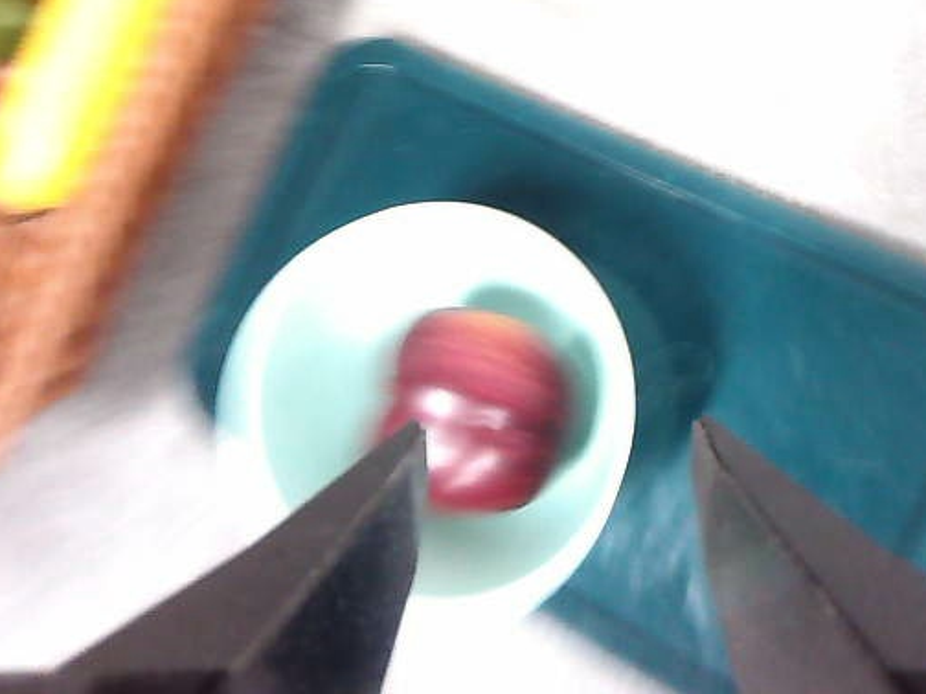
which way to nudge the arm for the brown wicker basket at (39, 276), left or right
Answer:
Left, judging by the image.
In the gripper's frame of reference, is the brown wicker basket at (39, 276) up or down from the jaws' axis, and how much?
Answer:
It's 33 mm down in the gripper's frame.
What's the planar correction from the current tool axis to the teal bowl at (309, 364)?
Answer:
Move 81 mm left and 61 mm down.
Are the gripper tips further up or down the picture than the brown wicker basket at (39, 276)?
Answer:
The gripper tips are further down in the picture.
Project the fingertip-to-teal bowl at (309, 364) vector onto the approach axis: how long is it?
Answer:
135 mm more.
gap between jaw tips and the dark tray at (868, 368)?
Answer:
roughly 178 mm
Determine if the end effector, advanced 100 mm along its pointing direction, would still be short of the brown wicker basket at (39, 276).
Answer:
yes
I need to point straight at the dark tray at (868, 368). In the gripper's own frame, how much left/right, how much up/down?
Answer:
Go 101 mm right and 61 mm down.
